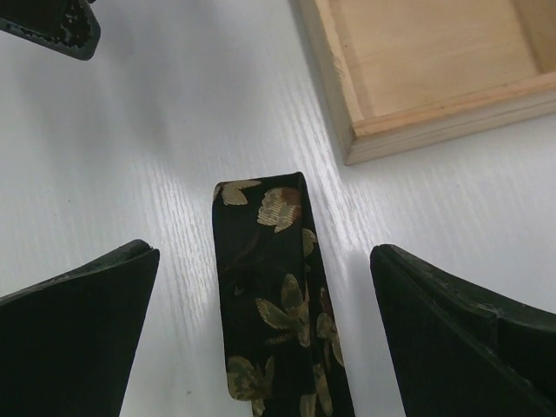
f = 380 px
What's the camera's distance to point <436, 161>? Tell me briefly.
0.20 meters.
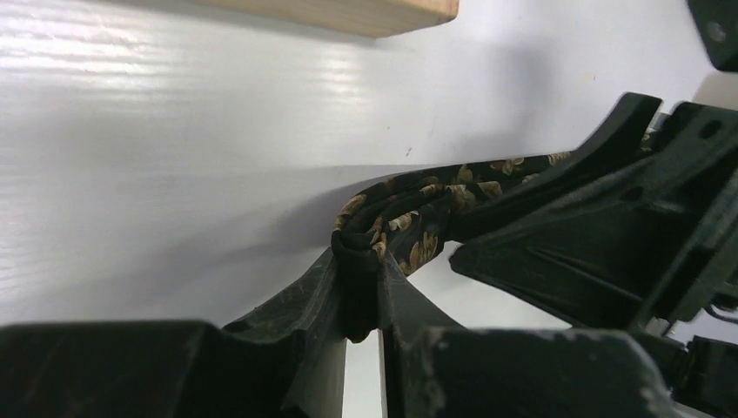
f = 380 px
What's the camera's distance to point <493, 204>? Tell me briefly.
0.19 meters.
